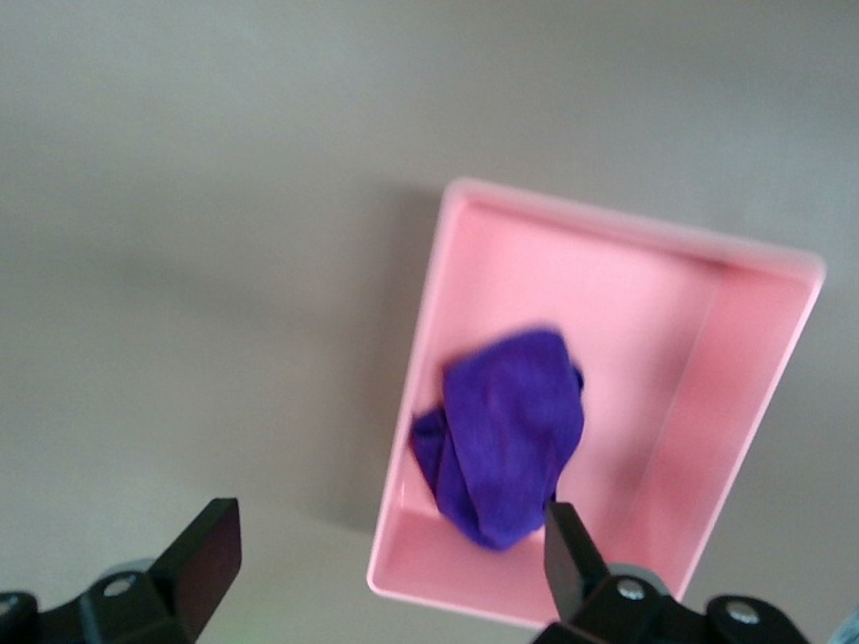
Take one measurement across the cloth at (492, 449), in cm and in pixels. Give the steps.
Physical size ~ 15.9 cm
Edges: (427, 481), (580, 406)
Size in pixels = sqrt((580 - 427)**2 + (481 - 406)**2) = 170 px
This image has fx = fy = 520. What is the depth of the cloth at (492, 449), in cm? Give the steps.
Depth = focal length * physical size / size in pixels = 520 * 15.9 / 170 = 48.6 cm
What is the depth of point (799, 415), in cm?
45.8
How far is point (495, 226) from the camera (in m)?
0.42
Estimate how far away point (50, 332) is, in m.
0.47
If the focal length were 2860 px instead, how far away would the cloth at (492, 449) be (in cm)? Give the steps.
Depth = focal length * physical size / size in pixels = 2860 * 15.9 / 170 = 267.5 cm
